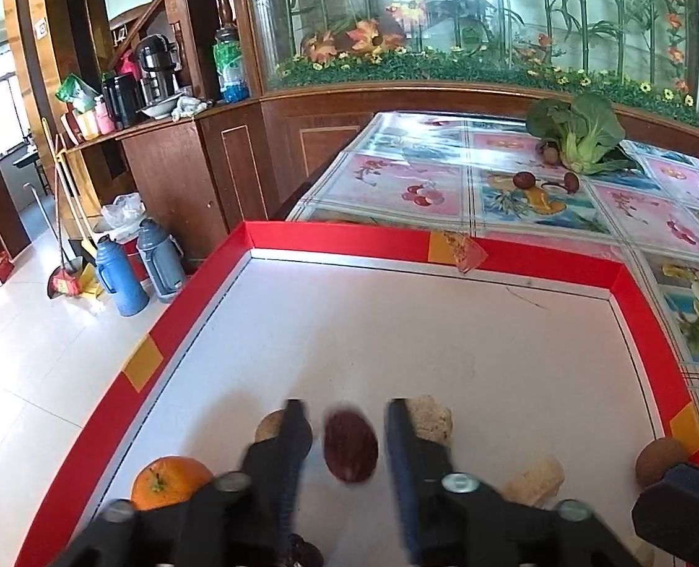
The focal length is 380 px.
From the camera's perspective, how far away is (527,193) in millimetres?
353

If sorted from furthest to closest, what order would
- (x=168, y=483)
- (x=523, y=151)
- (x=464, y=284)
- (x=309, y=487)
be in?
(x=523, y=151), (x=464, y=284), (x=309, y=487), (x=168, y=483)

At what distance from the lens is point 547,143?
0.425 meters

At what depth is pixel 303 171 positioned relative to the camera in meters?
1.439

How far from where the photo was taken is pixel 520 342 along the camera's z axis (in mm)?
189

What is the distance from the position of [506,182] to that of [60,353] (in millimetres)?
1808

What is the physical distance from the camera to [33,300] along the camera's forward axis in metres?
1.730

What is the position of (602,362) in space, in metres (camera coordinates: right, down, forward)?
(0.140, 0.040, 0.173)

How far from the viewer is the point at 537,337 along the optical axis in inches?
7.53

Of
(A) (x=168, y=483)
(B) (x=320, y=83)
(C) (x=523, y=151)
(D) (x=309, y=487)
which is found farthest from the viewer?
(B) (x=320, y=83)

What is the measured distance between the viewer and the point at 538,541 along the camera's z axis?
5.7 centimetres

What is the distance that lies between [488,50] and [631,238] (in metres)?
1.150

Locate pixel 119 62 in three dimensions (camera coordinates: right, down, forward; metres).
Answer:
(-1.132, -1.143, 1.411)

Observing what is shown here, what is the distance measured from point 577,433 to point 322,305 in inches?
6.01

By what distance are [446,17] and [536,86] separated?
388mm

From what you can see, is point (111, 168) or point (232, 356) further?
point (111, 168)

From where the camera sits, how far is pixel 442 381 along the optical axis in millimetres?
172

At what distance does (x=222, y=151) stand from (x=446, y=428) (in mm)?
1414

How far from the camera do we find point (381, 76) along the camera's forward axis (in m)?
1.202

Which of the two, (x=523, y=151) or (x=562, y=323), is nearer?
(x=562, y=323)

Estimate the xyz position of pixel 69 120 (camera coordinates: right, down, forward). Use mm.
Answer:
(-1302, -809, 1315)

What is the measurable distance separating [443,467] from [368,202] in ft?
0.932

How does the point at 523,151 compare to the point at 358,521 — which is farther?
the point at 523,151
